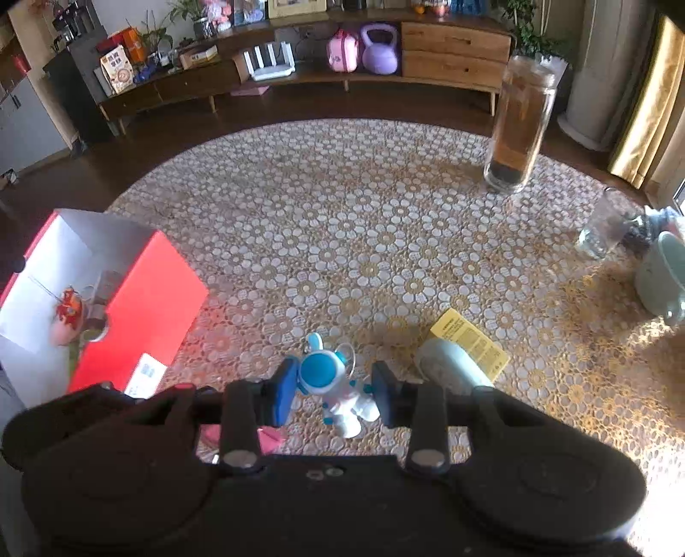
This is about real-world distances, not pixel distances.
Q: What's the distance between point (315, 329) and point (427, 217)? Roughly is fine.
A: 18 cm.
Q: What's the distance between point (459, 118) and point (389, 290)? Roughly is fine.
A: 139 cm.
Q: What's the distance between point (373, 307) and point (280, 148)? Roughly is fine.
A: 31 cm.
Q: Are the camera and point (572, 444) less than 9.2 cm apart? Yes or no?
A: Yes.
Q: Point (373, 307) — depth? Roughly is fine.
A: 31 cm.
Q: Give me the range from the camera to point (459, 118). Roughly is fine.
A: 128 cm.
